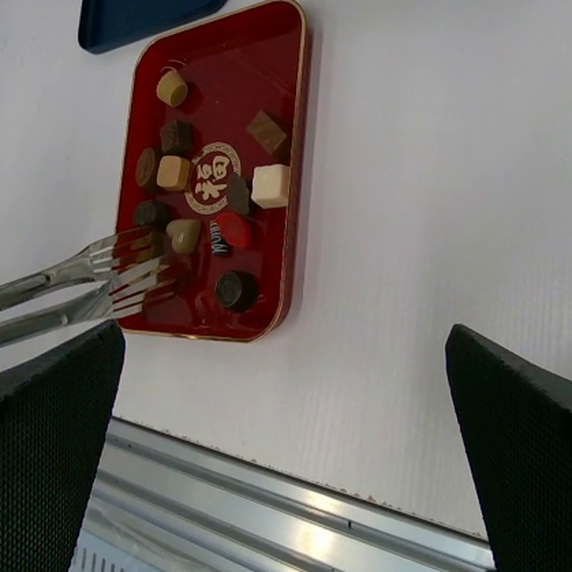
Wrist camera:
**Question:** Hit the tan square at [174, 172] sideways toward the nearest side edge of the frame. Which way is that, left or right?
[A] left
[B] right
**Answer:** [A] left

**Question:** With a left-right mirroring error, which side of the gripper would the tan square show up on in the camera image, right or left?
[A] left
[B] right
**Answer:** [B] right

